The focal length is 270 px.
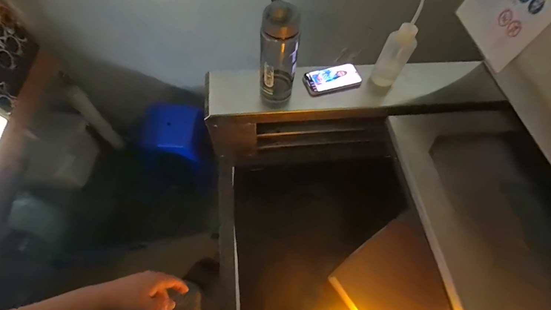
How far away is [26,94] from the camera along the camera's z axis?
1150 mm

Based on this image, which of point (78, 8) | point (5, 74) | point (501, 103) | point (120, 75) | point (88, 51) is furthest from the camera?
point (120, 75)

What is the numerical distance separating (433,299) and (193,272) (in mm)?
1064

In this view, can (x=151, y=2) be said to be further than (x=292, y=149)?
Yes

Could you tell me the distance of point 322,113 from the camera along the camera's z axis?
77.9 cm

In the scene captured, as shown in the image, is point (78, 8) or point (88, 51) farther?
point (88, 51)

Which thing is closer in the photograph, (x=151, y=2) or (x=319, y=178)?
(x=319, y=178)

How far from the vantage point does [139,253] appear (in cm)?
155.4

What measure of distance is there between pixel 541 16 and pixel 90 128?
1.886 metres

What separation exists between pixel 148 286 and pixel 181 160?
57.01 inches

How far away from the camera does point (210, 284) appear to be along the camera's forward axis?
1.290 meters

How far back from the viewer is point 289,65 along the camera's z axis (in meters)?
0.659

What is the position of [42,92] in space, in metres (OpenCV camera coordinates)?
(-1.050, -0.284, 1.230)

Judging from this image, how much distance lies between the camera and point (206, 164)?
1.879m

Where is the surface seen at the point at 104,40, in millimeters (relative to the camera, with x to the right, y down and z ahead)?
(-922, -615, 1464)

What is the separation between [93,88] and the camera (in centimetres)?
153.7

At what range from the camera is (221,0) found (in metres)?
1.623

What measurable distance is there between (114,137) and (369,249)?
1608mm

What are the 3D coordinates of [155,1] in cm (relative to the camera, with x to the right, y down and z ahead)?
(-64.5, -82.4, 146.4)

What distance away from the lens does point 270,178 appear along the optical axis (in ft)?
3.562

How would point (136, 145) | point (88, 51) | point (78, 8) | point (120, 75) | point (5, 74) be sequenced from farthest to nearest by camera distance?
point (136, 145) → point (120, 75) → point (88, 51) → point (78, 8) → point (5, 74)

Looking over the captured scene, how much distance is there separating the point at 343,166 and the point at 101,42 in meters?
1.418

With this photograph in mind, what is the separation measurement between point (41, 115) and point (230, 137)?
3.447 ft
